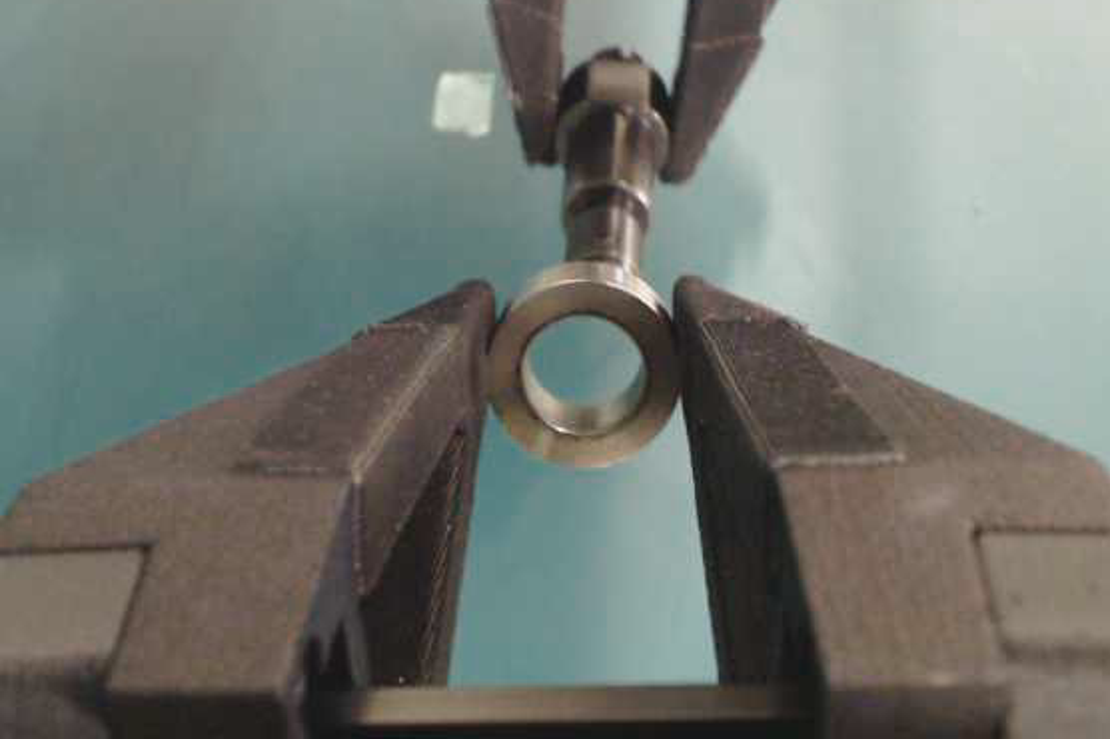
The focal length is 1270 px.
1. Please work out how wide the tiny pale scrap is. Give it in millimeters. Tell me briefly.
Around 11 mm across.
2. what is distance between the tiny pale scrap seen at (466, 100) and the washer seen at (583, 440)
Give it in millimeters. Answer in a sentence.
My estimate is 101 mm.
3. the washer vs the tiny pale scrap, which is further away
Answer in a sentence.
The tiny pale scrap, it's more distant.
